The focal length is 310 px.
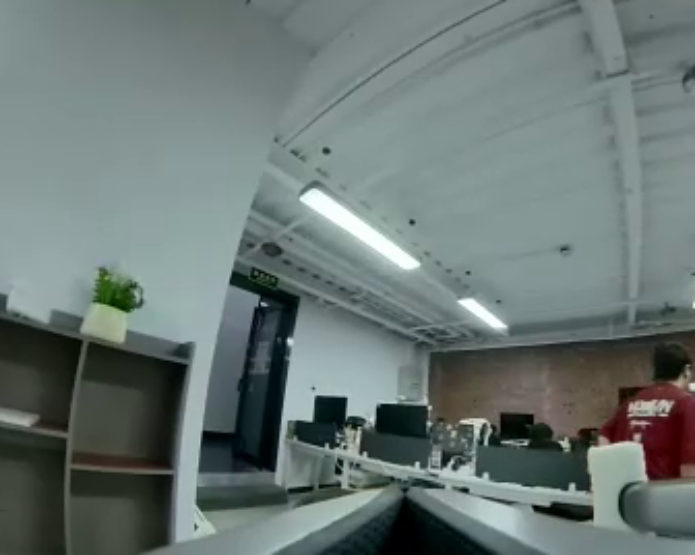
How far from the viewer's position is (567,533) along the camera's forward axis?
0.157 feet

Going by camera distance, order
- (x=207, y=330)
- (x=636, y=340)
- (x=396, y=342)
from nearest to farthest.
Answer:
(x=207, y=330)
(x=636, y=340)
(x=396, y=342)

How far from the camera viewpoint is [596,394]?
122.65 inches

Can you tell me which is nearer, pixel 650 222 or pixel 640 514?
pixel 640 514

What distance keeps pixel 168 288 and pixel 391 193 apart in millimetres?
1861

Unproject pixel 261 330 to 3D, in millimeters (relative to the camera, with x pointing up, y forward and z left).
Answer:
(-632, 3821, 1073)

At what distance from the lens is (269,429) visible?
3.231 meters

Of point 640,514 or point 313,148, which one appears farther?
point 313,148

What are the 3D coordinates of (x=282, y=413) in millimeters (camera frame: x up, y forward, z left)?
(-1513, 3325, 776)

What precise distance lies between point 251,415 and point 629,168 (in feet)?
13.593

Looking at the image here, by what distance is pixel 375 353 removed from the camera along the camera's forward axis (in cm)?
449.1

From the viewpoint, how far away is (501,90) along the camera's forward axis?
145.4cm

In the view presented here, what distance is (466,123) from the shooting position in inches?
66.89

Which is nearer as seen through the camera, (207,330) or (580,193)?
(207,330)

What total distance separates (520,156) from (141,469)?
7.627 ft

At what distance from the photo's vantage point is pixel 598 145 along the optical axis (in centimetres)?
152.2

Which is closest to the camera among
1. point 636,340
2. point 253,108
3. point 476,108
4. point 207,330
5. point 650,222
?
point 207,330

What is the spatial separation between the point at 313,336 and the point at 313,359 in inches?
11.31

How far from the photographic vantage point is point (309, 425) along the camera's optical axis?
3.093 meters

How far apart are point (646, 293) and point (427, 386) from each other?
3462mm

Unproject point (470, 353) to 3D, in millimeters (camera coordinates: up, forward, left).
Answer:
(-1180, 4619, -1965)

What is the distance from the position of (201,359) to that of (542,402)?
441.2 cm

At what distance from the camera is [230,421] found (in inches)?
135.06
